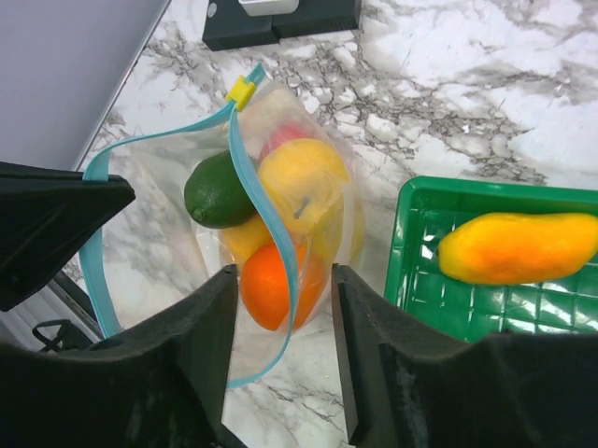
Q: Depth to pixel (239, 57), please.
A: About 47.4 cm.
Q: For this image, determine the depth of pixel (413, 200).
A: The depth is 31.7 cm.
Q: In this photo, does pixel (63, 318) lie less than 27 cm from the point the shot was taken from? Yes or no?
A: No
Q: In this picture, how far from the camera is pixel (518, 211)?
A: Looks like 30.0 cm.
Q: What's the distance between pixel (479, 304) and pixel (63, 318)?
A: I'd say 52.7 cm.
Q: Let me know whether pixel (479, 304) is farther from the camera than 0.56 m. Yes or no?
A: No
